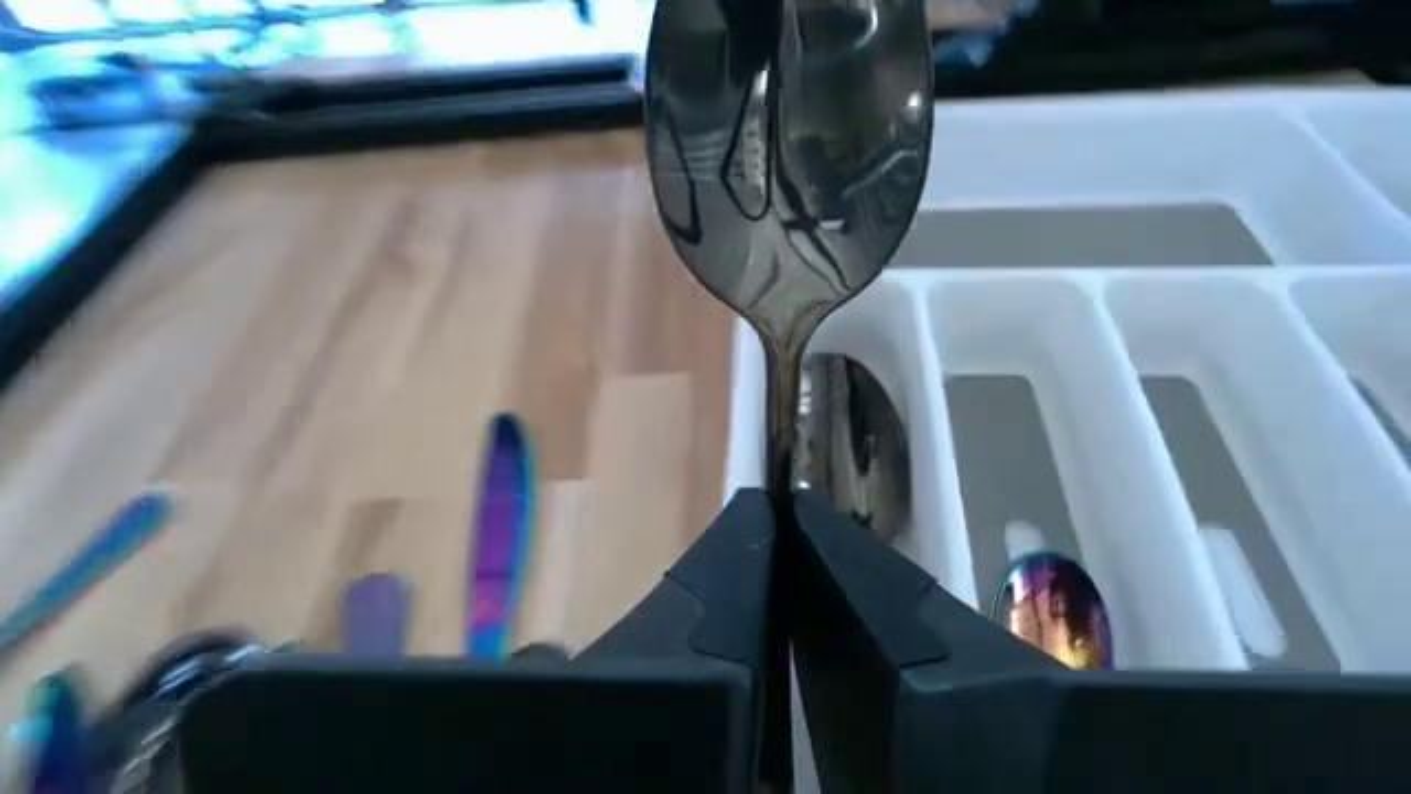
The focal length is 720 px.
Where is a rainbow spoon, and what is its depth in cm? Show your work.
Location: (501, 530)
Edges: (473, 532), (530, 542)
Size in pixels = √((530 - 473)² + (542 - 532)²) = 58 px
Actual size ≈ 2.1 cm
Depth = focal length · actual size / size in pixels = 720 · 2.1 / 58 = 26.1 cm
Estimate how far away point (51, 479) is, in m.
0.285
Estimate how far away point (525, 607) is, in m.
0.231
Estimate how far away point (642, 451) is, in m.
0.272
